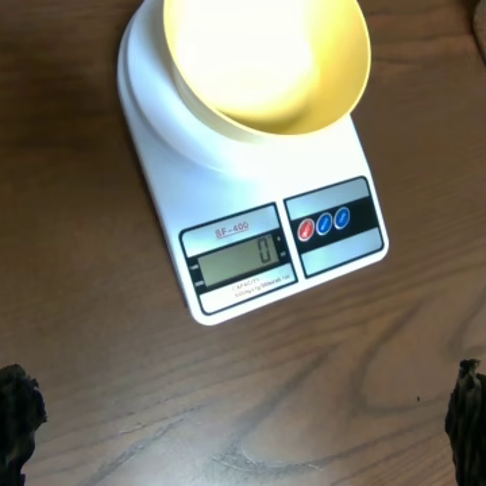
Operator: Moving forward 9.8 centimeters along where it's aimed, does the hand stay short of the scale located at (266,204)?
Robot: yes
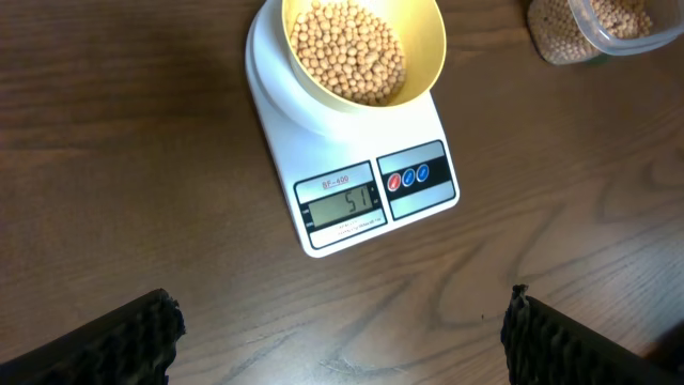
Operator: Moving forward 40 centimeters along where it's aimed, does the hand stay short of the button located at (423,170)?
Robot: no
